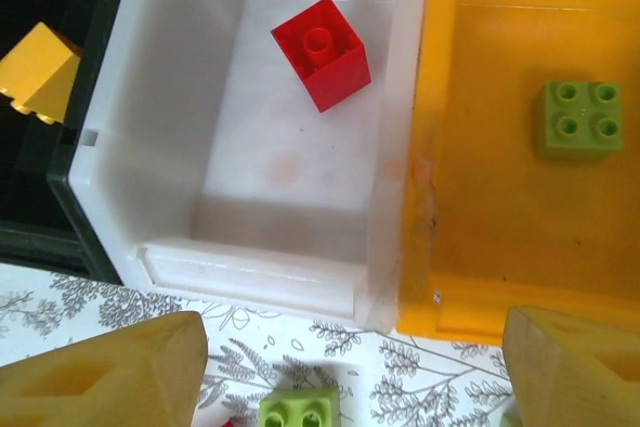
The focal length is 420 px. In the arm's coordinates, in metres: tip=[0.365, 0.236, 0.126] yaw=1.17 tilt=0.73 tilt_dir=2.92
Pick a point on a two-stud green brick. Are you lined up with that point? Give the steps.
Two-stud green brick: pixel (298, 409)
Going straight down, the gripper lands at: (382, 312)
Offset right in the picture ≈ -0.040 m
Offset up in the picture ≈ -0.040 m
Picture right, in the arm's axes = (cos(yaw), sin(yaw)) = (cos(1.17), sin(1.17)) = (0.390, 0.921)
Picture up, in the arm's axes = (-sin(yaw), cos(yaw)) = (-0.921, 0.390)
Move = offset right * picture right + offset up * picture up = -0.040 * (0.390, 0.921) + (-0.040) * (-0.921, 0.390) = (0.021, -0.052) m
Goal = tip + move = (0.365, 0.236) + (0.021, -0.052) = (0.386, 0.184) m
Distance to move = sqrt(0.021^2 + (-0.052)^2) = 0.056 m
Lined up (within 0.02 m)? 0.056 >= 0.02, so no
